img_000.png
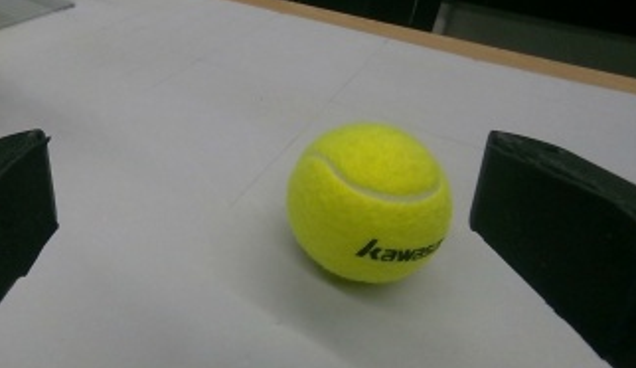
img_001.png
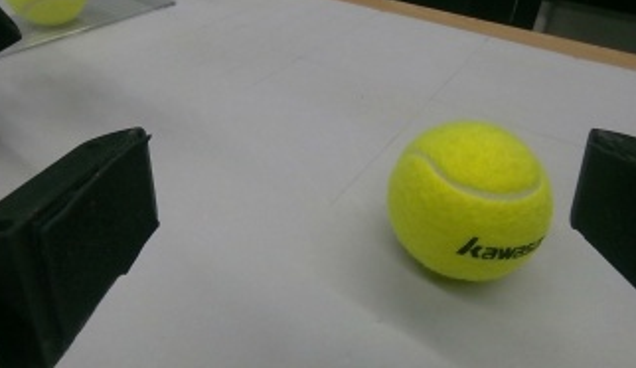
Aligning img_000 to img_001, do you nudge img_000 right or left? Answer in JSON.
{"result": "right"}
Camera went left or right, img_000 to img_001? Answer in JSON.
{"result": "left"}
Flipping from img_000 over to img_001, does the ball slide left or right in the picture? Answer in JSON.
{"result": "right"}
